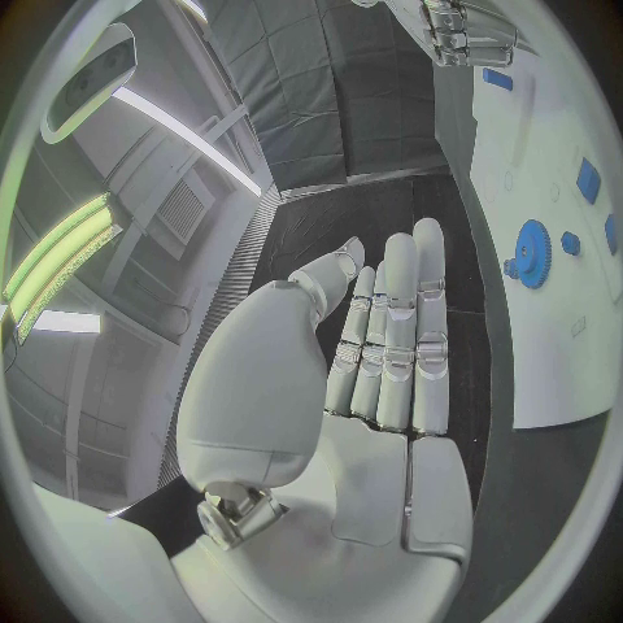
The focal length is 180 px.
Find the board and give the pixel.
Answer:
[545, 370]

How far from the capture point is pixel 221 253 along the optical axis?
1586 millimetres

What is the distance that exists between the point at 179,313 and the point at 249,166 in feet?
7.08

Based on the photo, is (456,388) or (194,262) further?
(194,262)

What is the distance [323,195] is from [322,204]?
10.1cm

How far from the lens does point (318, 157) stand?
1.10 metres

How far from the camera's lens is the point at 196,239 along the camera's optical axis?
1.68 metres

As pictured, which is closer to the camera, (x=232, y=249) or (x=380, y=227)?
(x=380, y=227)

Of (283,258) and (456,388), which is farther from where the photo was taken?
(283,258)

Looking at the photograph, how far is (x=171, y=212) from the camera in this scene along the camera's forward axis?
4.609ft

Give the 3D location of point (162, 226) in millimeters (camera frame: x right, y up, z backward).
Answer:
(-1584, 724, -1351)

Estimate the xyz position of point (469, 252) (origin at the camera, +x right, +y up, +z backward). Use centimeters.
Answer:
(74.6, 23.6, -64.3)

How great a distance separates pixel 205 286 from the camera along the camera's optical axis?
144.7 centimetres

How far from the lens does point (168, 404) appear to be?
1099 millimetres

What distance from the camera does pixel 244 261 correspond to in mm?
1341

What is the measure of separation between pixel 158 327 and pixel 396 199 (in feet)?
7.16

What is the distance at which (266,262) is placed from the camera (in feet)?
3.92

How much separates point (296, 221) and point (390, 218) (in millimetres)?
668
